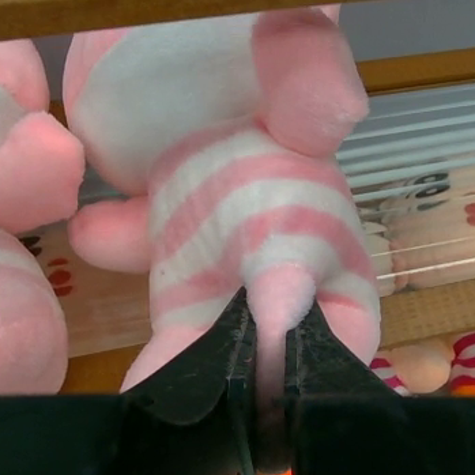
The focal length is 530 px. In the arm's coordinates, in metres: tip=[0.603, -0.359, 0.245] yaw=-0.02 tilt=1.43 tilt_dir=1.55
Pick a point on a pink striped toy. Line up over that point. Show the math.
Pink striped toy: pixel (227, 177)
Where the gripper would land: (278, 296)
Error right in the picture ~ -0.013 m
Error up in the picture ~ 0.022 m
Picture right, in the arm's axes = (cos(yaw), sin(yaw)) = (cos(-0.02), sin(-0.02)) = (1.000, -0.020)
Picture up, in the arm's axes = (-sin(yaw), cos(yaw)) = (0.020, 1.000)
Move = error right * picture right + error up * picture up = -0.013 * (1.000, -0.020) + 0.022 * (0.020, 1.000) = (-0.013, 0.022) m
Goal = tip + move = (0.603, -0.359) + (-0.013, 0.022) = (0.590, -0.337) m
Distance to move = sqrt((-0.013)**2 + 0.022**2) = 0.026 m
Lined up before the move (within 0.02 m)? 0.026 >= 0.02, so no
